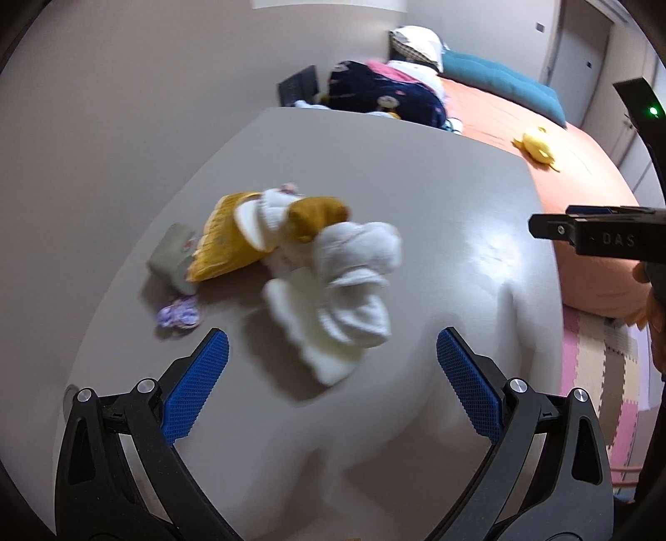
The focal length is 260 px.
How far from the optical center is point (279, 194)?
0.662 feet

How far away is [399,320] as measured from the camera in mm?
199

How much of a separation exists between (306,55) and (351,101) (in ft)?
0.558

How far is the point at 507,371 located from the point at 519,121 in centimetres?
158.1

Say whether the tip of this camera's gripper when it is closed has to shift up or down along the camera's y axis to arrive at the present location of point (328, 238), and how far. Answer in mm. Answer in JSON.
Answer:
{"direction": "up", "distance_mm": 51}

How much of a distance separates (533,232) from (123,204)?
0.407m

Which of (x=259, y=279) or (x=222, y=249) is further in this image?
(x=259, y=279)

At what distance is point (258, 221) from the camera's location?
0.189 m

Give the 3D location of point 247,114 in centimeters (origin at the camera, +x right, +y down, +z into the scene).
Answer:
(-15.7, -27.0, 38.3)

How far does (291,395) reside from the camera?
0.170 m

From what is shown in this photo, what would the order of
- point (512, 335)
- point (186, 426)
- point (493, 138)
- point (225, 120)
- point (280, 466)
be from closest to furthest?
point (186, 426), point (280, 466), point (512, 335), point (225, 120), point (493, 138)

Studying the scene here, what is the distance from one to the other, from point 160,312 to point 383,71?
28.15 inches

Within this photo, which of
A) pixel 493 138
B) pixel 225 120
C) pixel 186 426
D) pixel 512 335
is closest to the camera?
pixel 186 426

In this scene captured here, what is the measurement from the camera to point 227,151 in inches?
13.68

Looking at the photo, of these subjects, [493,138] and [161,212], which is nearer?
[161,212]

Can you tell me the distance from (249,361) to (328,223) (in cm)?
12.2

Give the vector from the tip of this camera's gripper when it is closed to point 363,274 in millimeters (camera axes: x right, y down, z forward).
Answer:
(17, -30, 20)

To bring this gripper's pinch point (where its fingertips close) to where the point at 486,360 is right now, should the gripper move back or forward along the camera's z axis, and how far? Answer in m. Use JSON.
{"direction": "back", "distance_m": 0.052}

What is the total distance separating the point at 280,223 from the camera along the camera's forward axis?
7.58 inches

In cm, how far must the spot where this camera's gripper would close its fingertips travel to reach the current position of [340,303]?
2.7

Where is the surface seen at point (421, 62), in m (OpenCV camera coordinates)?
(0.583, -1.374, 1.256)

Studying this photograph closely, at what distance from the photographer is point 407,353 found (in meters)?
0.184

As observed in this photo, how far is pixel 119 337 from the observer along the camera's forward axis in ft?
0.623

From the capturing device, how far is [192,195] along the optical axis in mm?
295

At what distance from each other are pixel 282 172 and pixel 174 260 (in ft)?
0.581

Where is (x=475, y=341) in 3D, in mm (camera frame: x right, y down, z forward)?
(117, 64, 185)

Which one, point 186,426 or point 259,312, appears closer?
point 186,426
